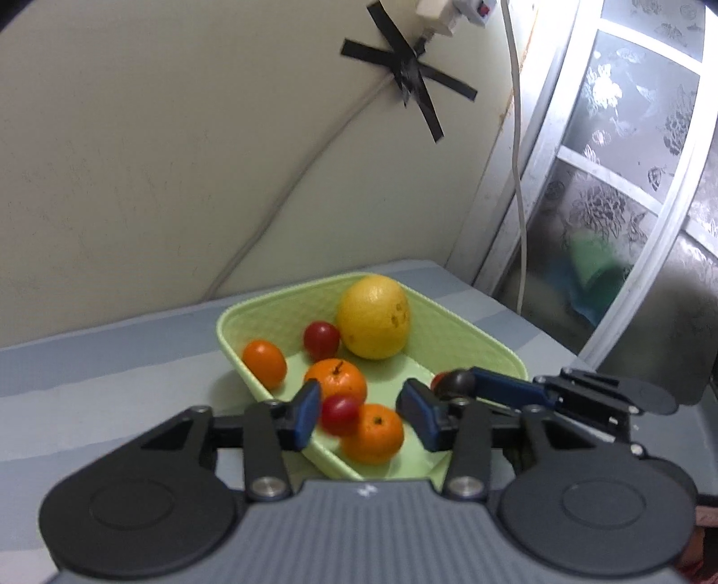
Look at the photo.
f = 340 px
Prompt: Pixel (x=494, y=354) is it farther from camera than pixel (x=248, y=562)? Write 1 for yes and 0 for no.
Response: 1

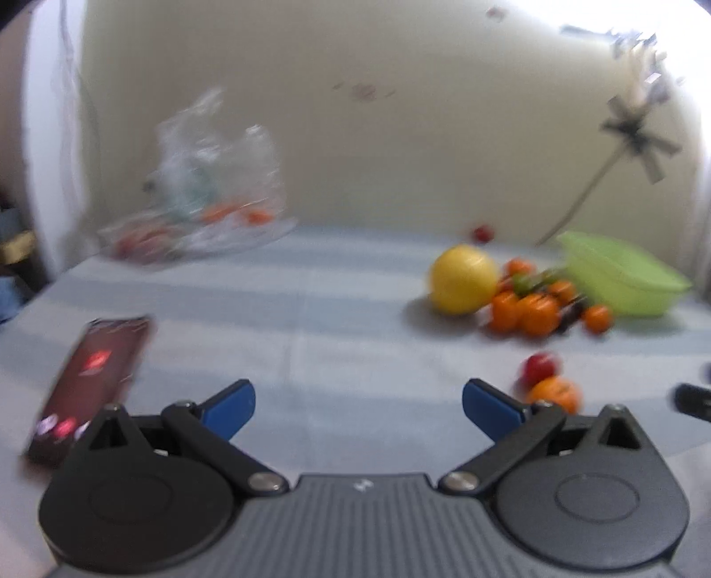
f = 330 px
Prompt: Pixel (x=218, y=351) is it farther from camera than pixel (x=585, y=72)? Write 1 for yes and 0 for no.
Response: 0

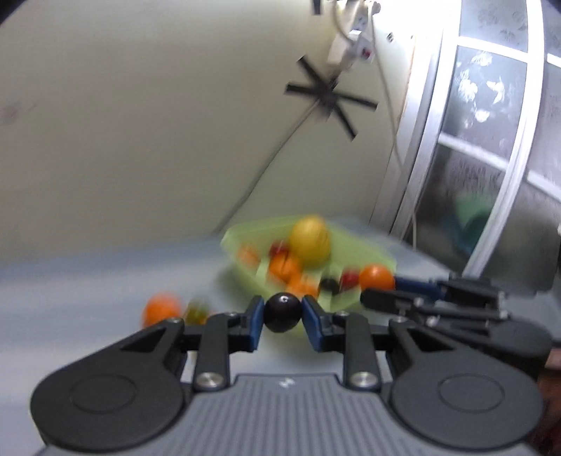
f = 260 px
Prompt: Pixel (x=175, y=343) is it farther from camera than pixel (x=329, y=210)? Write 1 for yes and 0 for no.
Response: 0

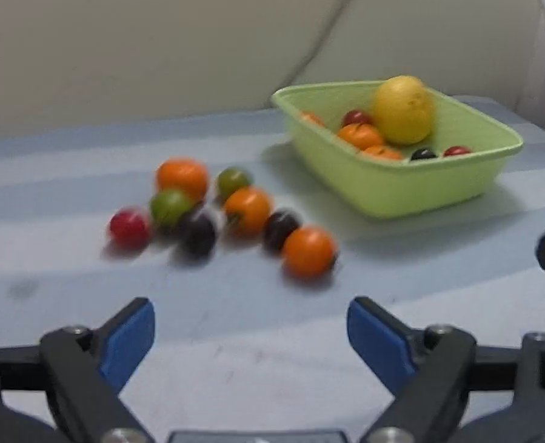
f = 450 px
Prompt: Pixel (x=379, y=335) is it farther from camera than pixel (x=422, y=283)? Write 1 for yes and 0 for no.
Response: 0

